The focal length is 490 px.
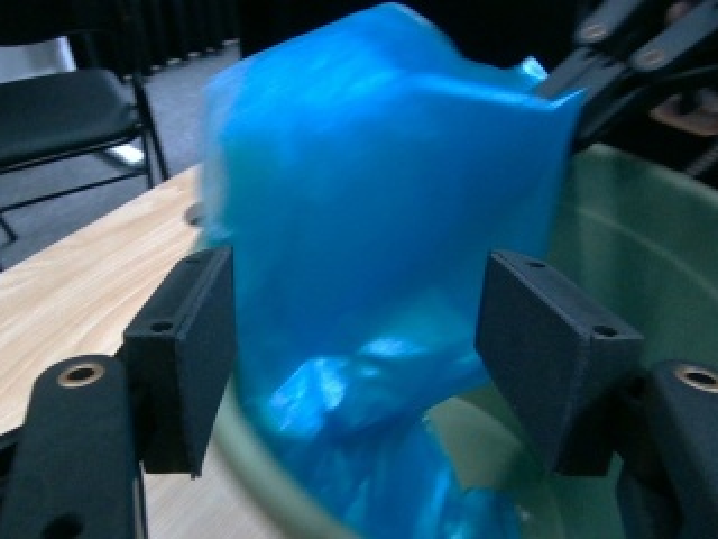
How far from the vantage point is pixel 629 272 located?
244 mm

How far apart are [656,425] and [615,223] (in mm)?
202

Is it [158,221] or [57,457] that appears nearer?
[57,457]

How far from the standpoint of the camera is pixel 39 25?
2.697 feet

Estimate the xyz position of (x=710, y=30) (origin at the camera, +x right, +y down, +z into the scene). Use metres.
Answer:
(0.103, -0.071, 0.154)

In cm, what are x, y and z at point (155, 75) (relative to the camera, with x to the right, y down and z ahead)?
(-96.9, -92.6, 223.4)

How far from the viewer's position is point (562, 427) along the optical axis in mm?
79

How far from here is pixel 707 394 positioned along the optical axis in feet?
0.22

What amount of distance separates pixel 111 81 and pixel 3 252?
23.57 inches

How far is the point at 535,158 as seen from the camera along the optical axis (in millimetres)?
157

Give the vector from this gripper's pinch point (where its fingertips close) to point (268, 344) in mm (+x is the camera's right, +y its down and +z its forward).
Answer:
(-28, 16, 38)

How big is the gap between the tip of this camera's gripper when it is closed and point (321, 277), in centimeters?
4.0

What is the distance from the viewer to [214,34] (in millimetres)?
2392

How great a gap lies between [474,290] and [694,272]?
0.12 metres

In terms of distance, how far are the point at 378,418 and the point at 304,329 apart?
0.04 m

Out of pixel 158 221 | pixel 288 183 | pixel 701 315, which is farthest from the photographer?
pixel 158 221

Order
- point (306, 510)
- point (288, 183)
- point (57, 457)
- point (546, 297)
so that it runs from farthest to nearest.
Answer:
1. point (288, 183)
2. point (306, 510)
3. point (546, 297)
4. point (57, 457)

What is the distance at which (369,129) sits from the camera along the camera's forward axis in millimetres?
146

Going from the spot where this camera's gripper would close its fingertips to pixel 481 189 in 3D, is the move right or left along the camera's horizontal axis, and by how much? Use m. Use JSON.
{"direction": "right", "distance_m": 0.039}

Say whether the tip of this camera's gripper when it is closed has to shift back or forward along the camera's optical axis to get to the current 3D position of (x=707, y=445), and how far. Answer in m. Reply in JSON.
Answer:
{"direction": "back", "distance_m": 0.056}

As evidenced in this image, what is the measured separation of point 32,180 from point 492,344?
1.80m

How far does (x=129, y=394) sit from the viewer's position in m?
0.06

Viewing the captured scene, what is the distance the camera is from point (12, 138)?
928 millimetres

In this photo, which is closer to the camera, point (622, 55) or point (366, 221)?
point (366, 221)

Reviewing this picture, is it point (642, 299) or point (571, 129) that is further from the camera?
point (642, 299)

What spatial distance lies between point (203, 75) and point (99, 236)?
206.0 cm

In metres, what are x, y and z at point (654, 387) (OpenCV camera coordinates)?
(0.039, 0.016, 0.069)
